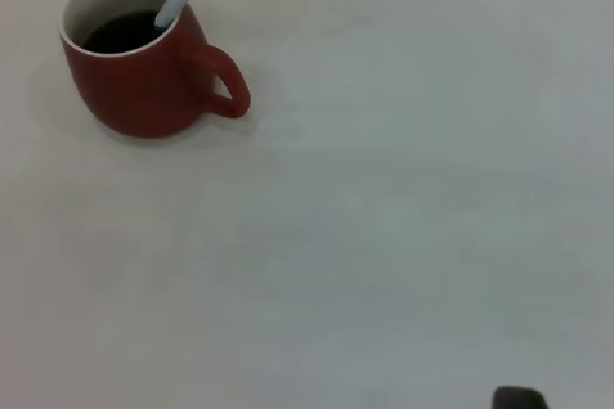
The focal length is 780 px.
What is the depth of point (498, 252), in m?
0.52
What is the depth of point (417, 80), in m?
0.60
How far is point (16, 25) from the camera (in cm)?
61.8
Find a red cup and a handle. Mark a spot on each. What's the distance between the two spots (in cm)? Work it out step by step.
Red cup: at (151, 90), depth ≈ 52.0 cm
Handle: at (205, 55), depth ≈ 52.0 cm
Gap across the image ≈ 4.2 cm
Depth gap = 52.0 - 52.0 = 0.0 cm
Straight-line distance = √(gap across the image² + depth gap²) = √(4.2² + 0.0²) = 4.2 cm
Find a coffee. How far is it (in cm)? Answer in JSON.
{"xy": [128, 32], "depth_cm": 55.2}
